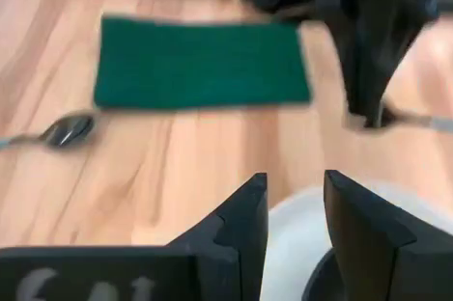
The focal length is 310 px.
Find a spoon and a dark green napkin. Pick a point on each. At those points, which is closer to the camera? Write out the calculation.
Spoon: pixel (70, 128), depth: about 28.8 cm
Dark green napkin: pixel (176, 66), depth: about 34.5 cm
Comparison: 28.8 < 34.5
Closer: spoon
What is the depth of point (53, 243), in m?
0.250
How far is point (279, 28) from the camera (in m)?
0.390
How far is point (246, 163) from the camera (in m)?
0.309
